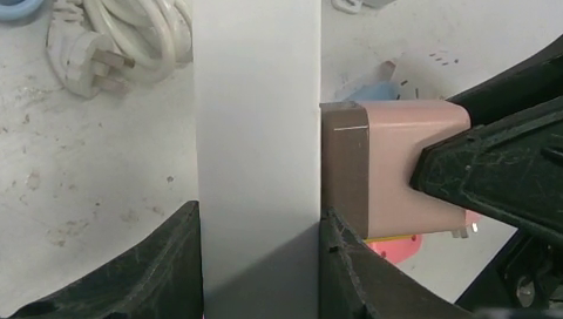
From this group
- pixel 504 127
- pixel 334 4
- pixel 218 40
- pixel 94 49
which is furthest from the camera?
pixel 334 4

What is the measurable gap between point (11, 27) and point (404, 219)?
23.0 cm

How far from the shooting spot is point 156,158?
0.306 metres

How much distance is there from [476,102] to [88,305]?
0.481 ft

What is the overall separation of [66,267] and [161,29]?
13.8 centimetres

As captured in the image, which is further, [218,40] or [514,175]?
[514,175]

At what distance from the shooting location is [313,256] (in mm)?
130

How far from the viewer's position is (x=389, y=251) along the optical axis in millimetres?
388

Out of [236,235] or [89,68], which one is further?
[89,68]

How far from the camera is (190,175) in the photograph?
1.043 feet

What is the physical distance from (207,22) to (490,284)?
44.7cm

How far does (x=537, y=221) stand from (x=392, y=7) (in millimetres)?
325

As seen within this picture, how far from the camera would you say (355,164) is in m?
0.147

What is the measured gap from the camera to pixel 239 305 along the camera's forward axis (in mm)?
131

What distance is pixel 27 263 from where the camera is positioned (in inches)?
10.31

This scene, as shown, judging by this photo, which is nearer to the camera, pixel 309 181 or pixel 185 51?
pixel 309 181

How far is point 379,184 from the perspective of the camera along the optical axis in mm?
149

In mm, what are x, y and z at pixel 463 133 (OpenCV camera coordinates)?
(53, -8, 147)

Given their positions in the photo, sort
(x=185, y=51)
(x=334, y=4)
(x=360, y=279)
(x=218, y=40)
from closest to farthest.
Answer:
(x=360, y=279) → (x=218, y=40) → (x=185, y=51) → (x=334, y=4)

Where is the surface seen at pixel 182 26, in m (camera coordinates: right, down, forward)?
(-0.057, -0.076, 0.290)

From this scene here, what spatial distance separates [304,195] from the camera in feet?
0.414

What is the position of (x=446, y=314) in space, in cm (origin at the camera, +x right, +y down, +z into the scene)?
(2.3, 2.2, 7.1)

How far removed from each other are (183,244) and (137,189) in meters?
0.197
